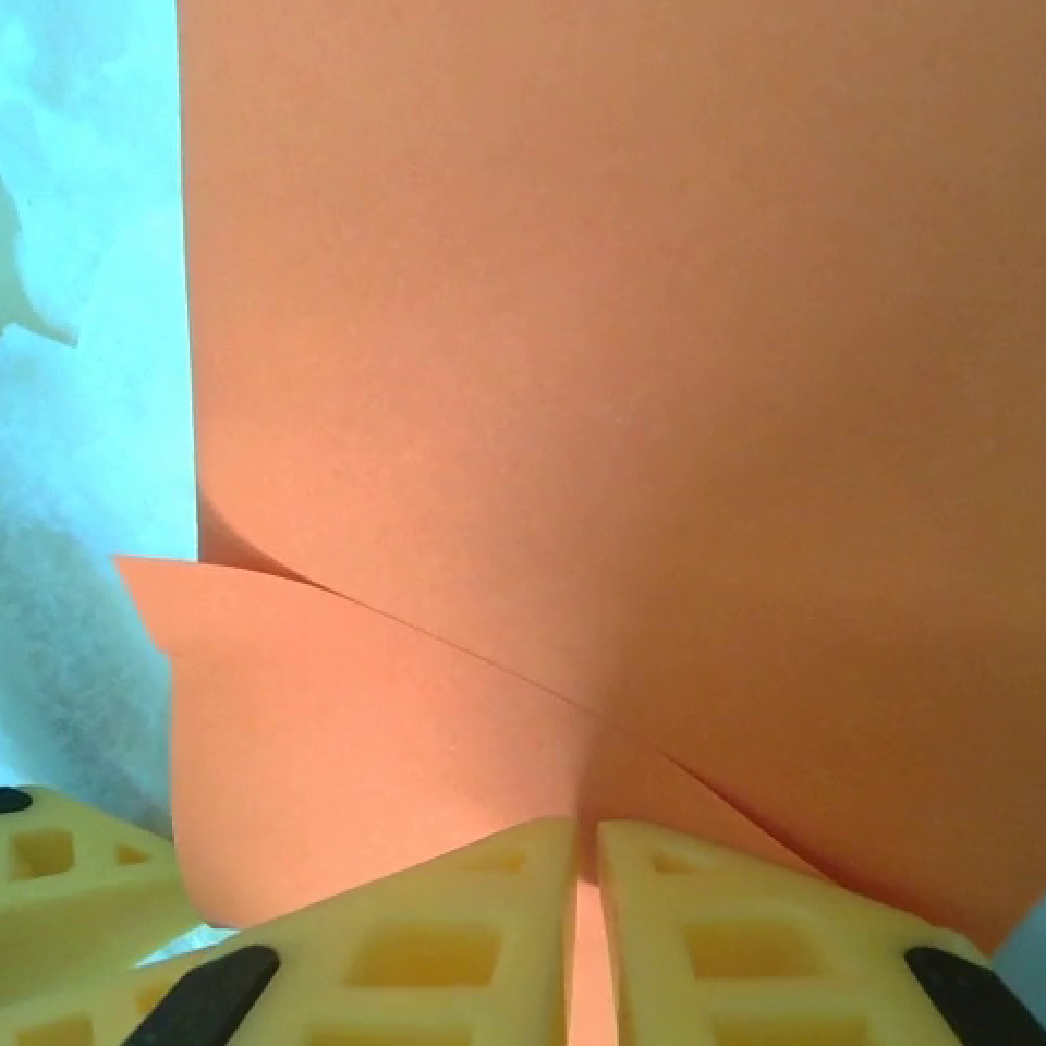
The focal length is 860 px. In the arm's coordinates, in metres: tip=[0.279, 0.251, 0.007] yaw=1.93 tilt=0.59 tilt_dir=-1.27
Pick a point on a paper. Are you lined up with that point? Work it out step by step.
Paper: at (722, 371)
Going straight down, the gripper lands at: (597, 856)
Gap right in the picture: about 0.013 m
Gap up in the picture: about 0.055 m
Picture right, in the arm's axes = (cos(yaw), sin(yaw)) = (cos(1.93), sin(1.93)) = (-0.352, 0.936)
Picture up, in the arm's axes = (-sin(yaw), cos(yaw)) = (-0.936, -0.352)
Move = gap right * picture right + gap up * picture up = 0.013 * (-0.352, 0.936) + 0.055 * (-0.936, -0.352) = (-0.056, -0.007) m
New position = tip + move = (0.279, 0.251) + (-0.056, -0.007) = (0.223, 0.244) m
Distance to move = sqrt((-0.056)^2 + (-0.007)^2) = 0.056 m
Lined up (within 0.02 m)? 0.056 >= 0.02, so no
